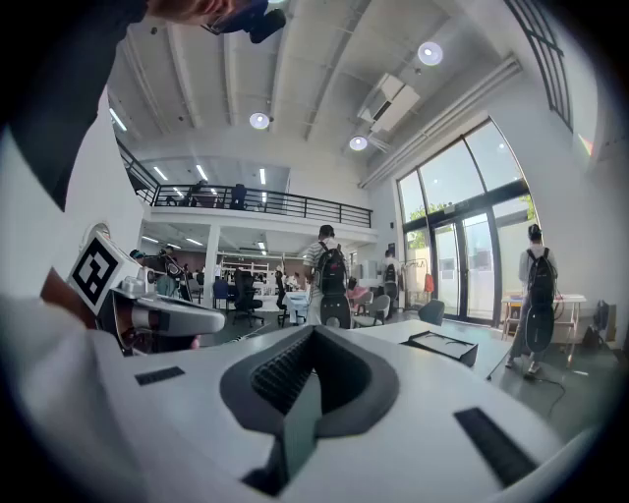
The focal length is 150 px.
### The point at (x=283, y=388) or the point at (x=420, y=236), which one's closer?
The point at (x=283, y=388).

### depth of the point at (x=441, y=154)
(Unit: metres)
2.95 meters.

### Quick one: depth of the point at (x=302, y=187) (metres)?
4.77 meters.

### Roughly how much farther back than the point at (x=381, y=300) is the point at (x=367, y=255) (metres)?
3.28 meters.

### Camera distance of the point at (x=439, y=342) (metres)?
0.43 meters.

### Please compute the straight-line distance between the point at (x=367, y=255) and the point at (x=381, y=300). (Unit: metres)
3.46 meters.

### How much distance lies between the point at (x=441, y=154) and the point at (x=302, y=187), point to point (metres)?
4.40 meters.

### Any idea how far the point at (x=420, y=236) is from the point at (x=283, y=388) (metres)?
4.77 meters.

